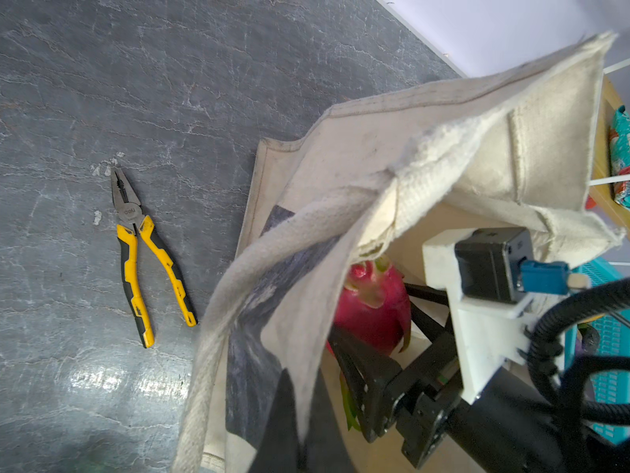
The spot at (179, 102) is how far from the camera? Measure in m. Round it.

0.30 metres

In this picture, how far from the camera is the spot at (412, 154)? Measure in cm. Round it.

8 centimetres

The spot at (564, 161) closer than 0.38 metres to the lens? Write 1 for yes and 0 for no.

1

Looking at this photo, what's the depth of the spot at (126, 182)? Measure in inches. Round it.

10 inches

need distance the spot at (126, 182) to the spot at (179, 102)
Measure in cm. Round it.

11 centimetres

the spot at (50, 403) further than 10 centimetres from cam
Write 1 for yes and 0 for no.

1

